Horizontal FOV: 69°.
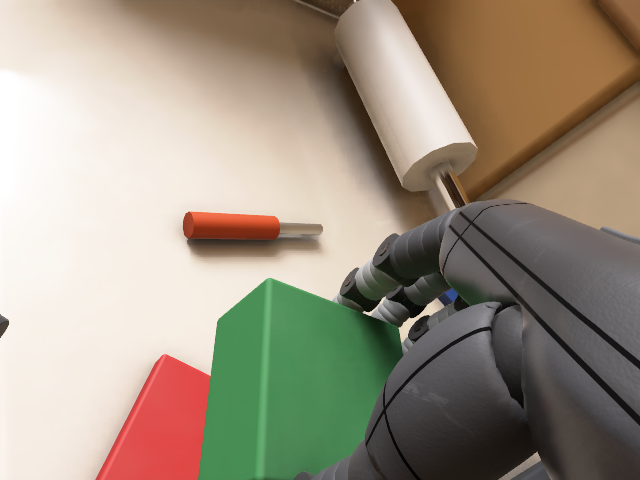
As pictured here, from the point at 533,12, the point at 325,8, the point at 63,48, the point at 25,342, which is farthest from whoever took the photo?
the point at 325,8

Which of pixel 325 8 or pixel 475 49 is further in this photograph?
pixel 325 8

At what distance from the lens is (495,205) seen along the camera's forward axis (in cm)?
10.4

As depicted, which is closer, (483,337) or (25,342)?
(483,337)

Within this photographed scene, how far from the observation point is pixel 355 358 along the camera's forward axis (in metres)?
0.152

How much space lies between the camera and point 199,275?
0.877ft

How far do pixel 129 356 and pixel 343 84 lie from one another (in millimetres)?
363

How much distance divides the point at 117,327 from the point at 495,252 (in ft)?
0.641

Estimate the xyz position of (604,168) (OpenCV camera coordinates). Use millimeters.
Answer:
(229, -58, 371)

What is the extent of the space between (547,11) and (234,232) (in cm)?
33.5

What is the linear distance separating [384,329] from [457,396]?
0.317 feet

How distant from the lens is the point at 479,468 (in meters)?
0.074

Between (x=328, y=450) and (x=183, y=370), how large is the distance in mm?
115

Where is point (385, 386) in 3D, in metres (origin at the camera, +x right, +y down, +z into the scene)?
(0.012, 0.028, 0.087)

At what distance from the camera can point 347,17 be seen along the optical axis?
442 millimetres

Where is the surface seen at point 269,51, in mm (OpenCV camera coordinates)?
(-48, -179, 437)

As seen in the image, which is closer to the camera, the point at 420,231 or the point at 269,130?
the point at 420,231

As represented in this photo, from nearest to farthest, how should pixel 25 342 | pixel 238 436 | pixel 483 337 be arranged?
pixel 483 337
pixel 238 436
pixel 25 342

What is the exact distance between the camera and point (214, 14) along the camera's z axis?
417 mm

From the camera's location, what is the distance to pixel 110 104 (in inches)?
11.64

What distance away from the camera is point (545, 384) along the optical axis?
0.199 feet

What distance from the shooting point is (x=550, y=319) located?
0.064 metres

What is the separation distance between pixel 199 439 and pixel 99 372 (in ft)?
0.181
